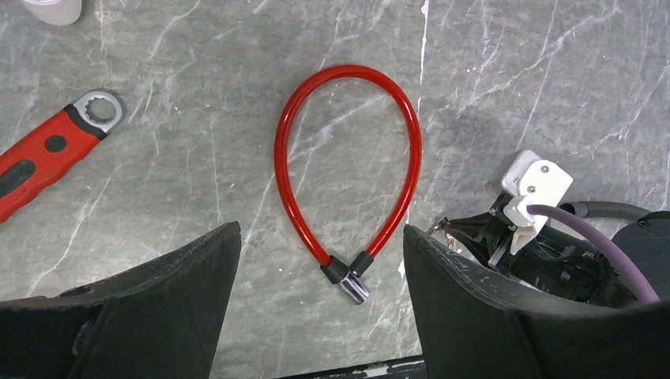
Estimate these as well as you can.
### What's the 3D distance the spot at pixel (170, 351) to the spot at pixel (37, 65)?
approx 11.4 inches

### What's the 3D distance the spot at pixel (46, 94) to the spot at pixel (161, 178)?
approx 4.1 inches

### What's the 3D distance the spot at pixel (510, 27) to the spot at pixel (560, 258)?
approx 12.4 inches

